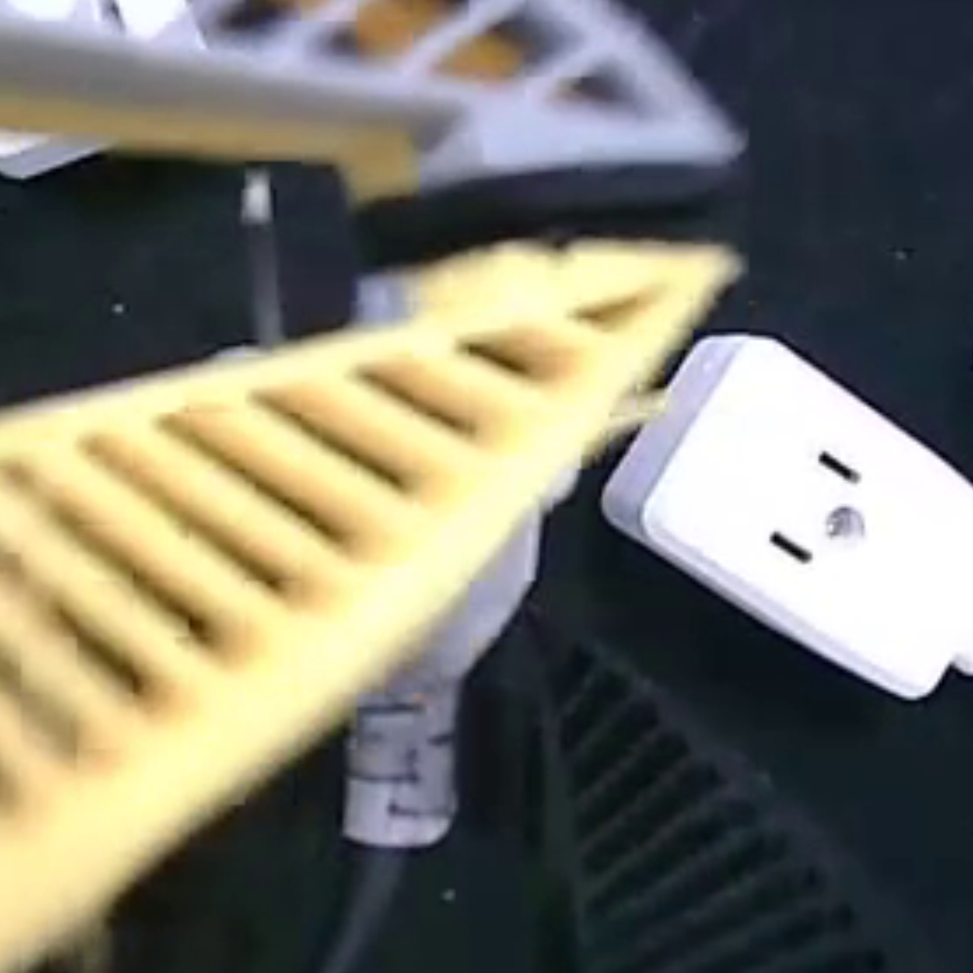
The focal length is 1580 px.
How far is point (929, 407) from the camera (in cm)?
22.3
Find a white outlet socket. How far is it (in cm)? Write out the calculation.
Pixel: (827, 505)
Endpoints: (769, 623), (894, 429)
Size in the image = sqrt((894 - 769)**2 + (623 - 429)**2) = 231 px
True size ~ 2.9 cm
Distance from the camera = focal length * true size / size in the image = 1580 * 2.9 / 231 = 19.8 cm
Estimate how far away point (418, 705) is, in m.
0.120
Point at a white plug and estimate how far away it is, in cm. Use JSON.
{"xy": [411, 701], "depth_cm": 12.0}
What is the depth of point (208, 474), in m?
0.061
